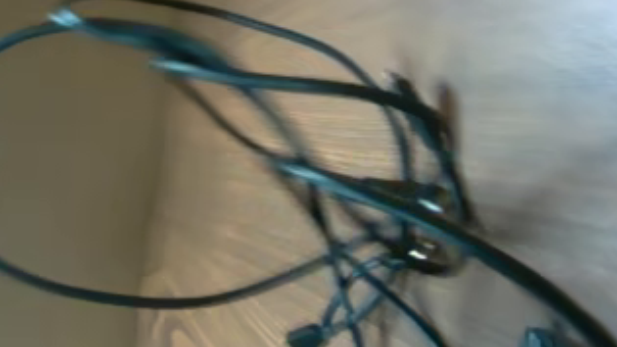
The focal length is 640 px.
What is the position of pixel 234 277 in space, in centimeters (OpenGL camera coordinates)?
(-7.0, -9.4, -58.7)

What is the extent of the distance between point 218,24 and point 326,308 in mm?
396

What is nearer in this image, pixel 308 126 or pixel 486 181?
pixel 486 181

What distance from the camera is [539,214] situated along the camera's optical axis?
27.4 centimetres

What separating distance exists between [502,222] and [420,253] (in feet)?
0.20

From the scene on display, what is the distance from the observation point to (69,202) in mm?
873

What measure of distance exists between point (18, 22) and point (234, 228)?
1.556ft

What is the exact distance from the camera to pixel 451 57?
333mm

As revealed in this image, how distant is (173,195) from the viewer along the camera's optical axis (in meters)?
0.81

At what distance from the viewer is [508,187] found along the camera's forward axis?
0.29 meters

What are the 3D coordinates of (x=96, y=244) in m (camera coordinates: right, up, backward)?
(-0.306, -0.102, -0.894)

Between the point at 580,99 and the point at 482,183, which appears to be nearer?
the point at 580,99

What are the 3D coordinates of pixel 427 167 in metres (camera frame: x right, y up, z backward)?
(0.060, 0.004, -0.342)

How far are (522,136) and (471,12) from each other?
74mm

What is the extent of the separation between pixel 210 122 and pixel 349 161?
0.32 m

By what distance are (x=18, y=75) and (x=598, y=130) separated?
0.78 m

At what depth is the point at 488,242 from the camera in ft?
0.98

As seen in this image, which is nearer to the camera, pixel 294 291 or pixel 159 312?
pixel 294 291

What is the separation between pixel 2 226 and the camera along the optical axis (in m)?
0.84

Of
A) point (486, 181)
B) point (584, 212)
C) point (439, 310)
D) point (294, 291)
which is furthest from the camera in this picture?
point (294, 291)

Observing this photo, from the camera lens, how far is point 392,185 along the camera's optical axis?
14.48 inches

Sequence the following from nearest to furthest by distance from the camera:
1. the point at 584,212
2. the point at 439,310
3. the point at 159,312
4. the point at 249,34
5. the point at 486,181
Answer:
the point at 584,212 → the point at 486,181 → the point at 439,310 → the point at 249,34 → the point at 159,312

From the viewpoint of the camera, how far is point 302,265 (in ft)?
1.50
